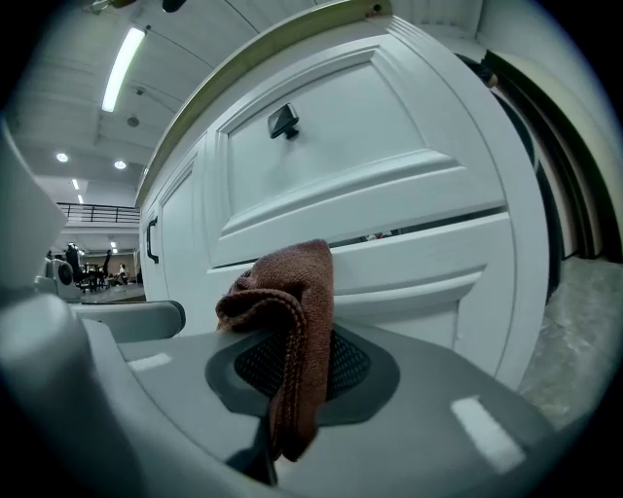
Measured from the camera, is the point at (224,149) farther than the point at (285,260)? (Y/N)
Y
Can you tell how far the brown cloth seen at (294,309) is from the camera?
Looks like 7.7 cm.
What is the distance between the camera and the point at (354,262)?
About 9.6 cm.
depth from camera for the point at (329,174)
It's 10.9 cm away.
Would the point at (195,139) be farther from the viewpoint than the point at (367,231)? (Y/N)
Y
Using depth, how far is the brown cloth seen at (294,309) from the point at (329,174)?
10.0 cm
